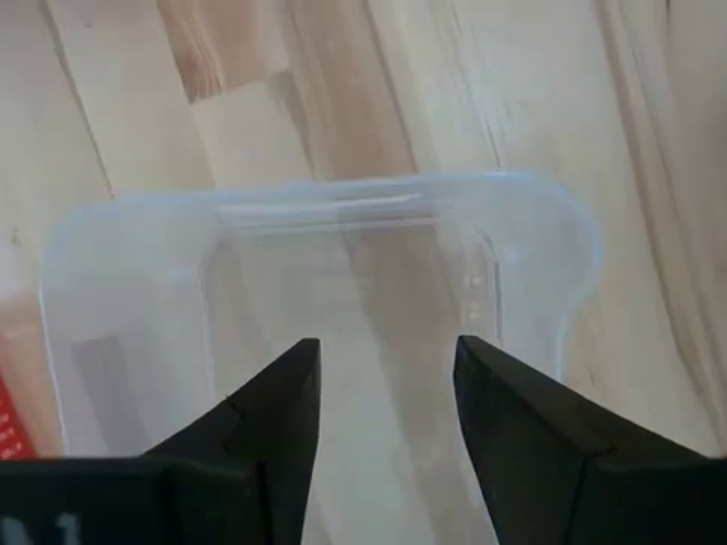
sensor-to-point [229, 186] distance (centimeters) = 19.9
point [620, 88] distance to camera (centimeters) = 18.5
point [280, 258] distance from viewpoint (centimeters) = 20.0
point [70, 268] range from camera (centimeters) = 20.8
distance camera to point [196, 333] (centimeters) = 20.6
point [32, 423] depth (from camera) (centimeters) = 21.7
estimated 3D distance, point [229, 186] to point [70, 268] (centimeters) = 8.0
